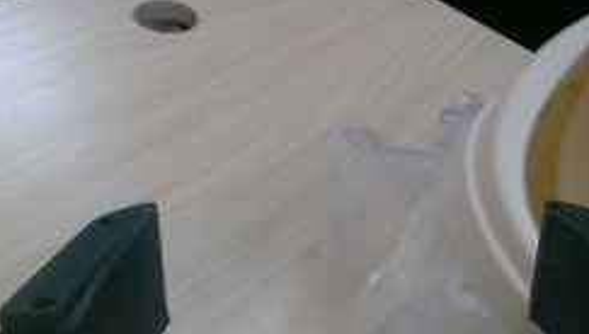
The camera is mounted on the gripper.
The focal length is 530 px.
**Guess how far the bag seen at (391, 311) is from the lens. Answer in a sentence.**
In camera coordinates, the bag seen at (391, 311) has a depth of 169 millimeters.

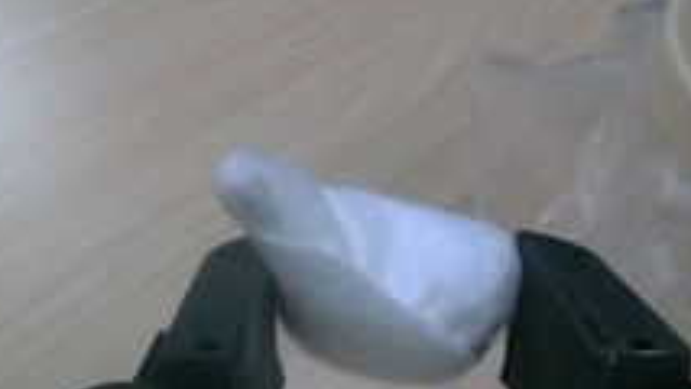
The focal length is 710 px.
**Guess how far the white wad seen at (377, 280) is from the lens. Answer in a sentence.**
In camera coordinates, the white wad seen at (377, 280) has a depth of 93 millimeters.

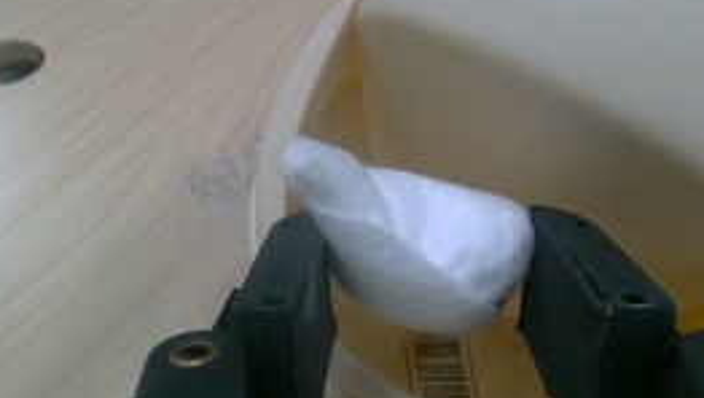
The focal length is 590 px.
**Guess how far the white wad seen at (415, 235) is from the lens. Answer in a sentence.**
In camera coordinates, the white wad seen at (415, 235) has a depth of 94 millimeters.

